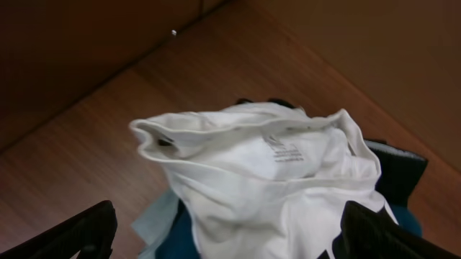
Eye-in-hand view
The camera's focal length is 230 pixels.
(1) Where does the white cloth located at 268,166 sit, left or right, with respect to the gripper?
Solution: Looks like right.
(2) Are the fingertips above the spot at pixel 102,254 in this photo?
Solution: Yes.
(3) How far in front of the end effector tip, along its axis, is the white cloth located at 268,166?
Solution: 76 mm ahead.
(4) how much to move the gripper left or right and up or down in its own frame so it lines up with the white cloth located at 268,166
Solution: Move the gripper 29 mm right and 30 mm down.
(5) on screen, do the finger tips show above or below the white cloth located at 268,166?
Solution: In the camera image, the finger tips are below the white cloth located at 268,166.
